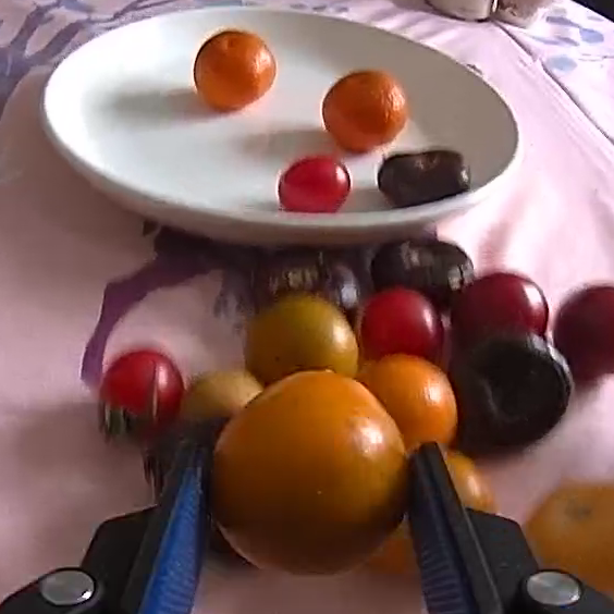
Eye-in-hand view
[request] Were the wrist camera rolled upside down about its lens axis, would the dark purple fruit at [422, 177] show up to the right or left of the yellow-orange tomato at [310, 473]?
[reply] left
[request] In the camera image, is it false that the yellow-orange tomato at [310, 473] isn't on the dark purple fruit at [422, 177]'s left?
[reply] yes
[request] Within the frame, could more equal-width items be lined up side by side to the left of the white plate at [122, 124] than to its right?
[reply] no
[request] Which side edge of the image is the white plate at [122, 124] not close to, left or right?
[reply] right
[request] If a robot cleared objects in order of distance from the camera, nearest first, would the yellow-orange tomato at [310, 473] be cleared before the red tomato at [314, 183]?
[reply] yes
